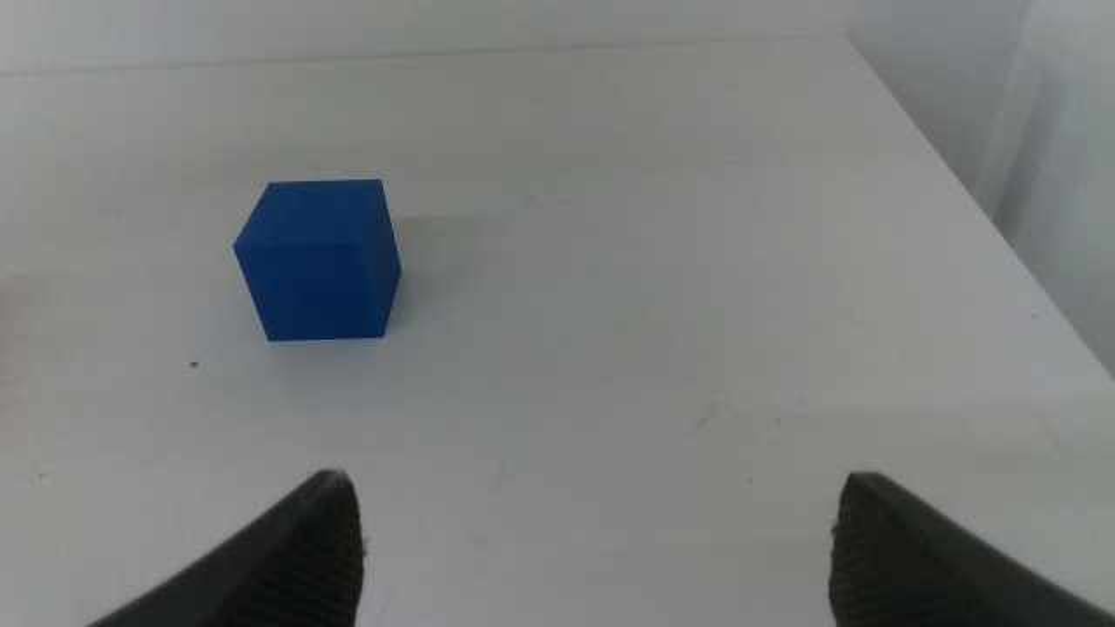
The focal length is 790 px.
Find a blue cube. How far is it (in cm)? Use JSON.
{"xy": [316, 249], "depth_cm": 31.6}
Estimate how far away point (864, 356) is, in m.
0.327
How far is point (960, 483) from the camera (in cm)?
27.6
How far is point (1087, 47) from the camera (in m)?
0.518
